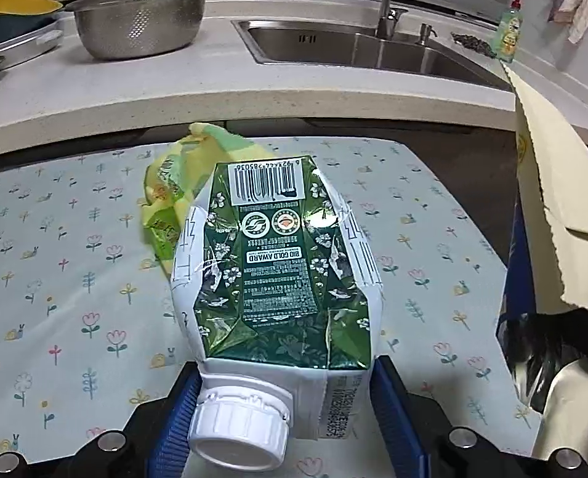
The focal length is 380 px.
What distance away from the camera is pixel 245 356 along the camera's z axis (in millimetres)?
101

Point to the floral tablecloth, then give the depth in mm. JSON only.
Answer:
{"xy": [37, 311], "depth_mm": 260}

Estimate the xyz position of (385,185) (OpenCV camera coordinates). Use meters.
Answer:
(0.105, -0.062, 0.427)

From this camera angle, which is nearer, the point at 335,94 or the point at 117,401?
the point at 117,401

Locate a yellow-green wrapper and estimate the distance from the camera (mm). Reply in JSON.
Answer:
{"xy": [176, 188], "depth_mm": 275}

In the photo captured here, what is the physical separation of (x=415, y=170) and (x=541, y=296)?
1.366ft

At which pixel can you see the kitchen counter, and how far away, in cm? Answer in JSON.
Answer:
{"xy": [185, 90], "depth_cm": 43.9}

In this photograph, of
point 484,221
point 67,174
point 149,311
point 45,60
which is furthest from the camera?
point 484,221

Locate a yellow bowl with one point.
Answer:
[4, 5]

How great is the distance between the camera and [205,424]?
90 millimetres

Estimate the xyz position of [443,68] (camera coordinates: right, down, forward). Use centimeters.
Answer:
(39.3, -45.4, 87.6)

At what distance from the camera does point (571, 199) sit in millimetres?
79

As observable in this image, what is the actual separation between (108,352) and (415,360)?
8.85 inches

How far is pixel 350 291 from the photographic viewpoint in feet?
0.365

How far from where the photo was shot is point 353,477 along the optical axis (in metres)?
0.194

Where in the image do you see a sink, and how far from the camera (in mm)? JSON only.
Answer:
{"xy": [370, 47], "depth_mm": 897}

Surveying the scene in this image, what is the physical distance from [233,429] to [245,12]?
99.7 cm

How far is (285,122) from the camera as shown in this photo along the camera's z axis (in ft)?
1.615

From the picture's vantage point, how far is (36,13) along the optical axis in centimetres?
54.9

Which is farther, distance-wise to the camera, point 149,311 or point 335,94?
point 335,94

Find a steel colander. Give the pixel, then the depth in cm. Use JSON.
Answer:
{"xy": [142, 19], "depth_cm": 50.4}

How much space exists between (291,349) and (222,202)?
53 mm

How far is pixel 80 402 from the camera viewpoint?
21.1cm
